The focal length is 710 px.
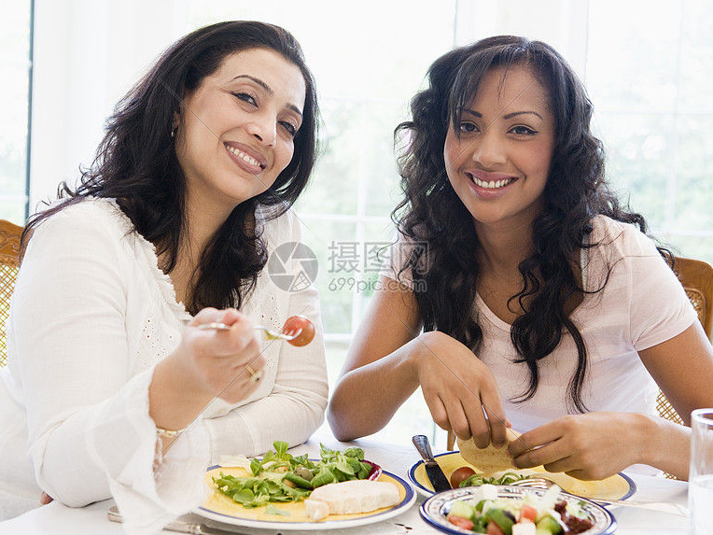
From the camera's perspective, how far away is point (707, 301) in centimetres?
168

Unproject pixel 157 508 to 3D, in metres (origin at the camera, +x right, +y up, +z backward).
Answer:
(-0.22, -0.27, -0.79)

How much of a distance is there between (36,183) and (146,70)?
129 centimetres

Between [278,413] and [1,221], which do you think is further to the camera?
[1,221]

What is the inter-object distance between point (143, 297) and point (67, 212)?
0.18m

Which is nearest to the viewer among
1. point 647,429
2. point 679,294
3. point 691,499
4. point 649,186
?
point 691,499

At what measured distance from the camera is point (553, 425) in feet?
3.43

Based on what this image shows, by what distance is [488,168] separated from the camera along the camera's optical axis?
1.45m

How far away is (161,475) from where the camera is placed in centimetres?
84

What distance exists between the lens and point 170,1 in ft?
8.34

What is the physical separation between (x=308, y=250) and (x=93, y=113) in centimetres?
123

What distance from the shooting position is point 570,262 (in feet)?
5.03

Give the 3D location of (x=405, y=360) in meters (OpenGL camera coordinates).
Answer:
(0.09, -0.17, -1.30)

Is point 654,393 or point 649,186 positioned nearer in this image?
point 654,393

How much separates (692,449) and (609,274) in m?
0.72

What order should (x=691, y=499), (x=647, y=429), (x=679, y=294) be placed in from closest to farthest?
(x=691, y=499) < (x=647, y=429) < (x=679, y=294)

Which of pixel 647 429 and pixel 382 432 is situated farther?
pixel 382 432

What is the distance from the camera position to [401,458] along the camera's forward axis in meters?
1.20

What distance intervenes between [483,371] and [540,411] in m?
0.47

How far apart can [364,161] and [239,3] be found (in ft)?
2.56

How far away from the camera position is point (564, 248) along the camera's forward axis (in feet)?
4.95

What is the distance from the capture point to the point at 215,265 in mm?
1409

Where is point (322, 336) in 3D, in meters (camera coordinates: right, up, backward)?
(-0.07, -0.14, -1.46)
